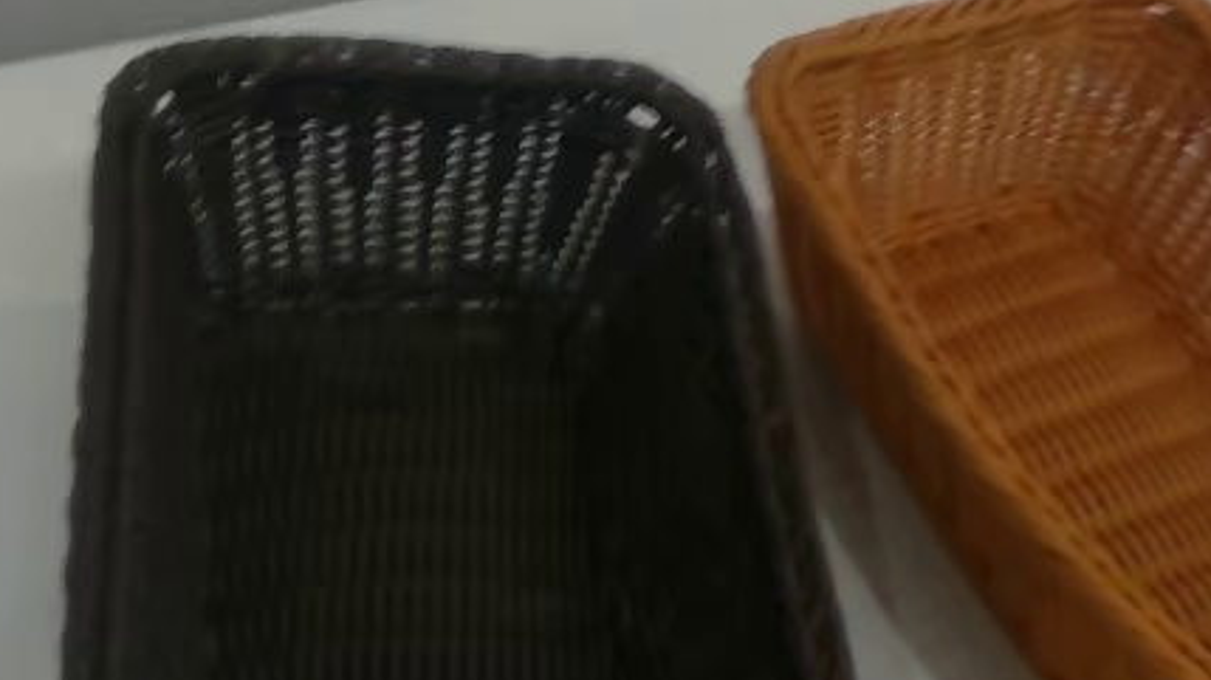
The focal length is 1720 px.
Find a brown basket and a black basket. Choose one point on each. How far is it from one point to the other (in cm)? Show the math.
Brown basket: at (1107, 348), depth ≈ 65.7 cm
Black basket: at (444, 500), depth ≈ 58.0 cm
Difference in the image plane ≈ 25.5 cm
Depth difference = 65.7 − 58.0 = 7.7 cm
Distance = √(difference in the image plane² + depth difference²) = √(25.5² + 7.7²) = 26.6 cm
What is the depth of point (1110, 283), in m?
0.678
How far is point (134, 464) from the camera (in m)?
0.476
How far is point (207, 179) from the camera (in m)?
0.580
